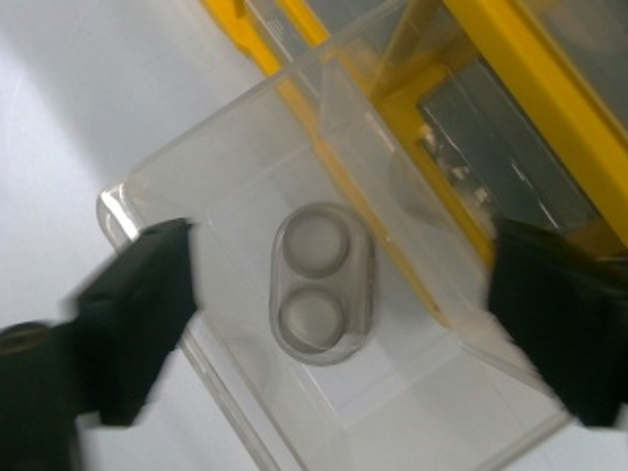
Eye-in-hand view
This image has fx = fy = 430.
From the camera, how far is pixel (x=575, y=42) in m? 0.098 m.
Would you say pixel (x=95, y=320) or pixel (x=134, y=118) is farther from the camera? Pixel (x=134, y=118).
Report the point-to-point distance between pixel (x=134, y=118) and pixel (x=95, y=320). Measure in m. 0.281 m.
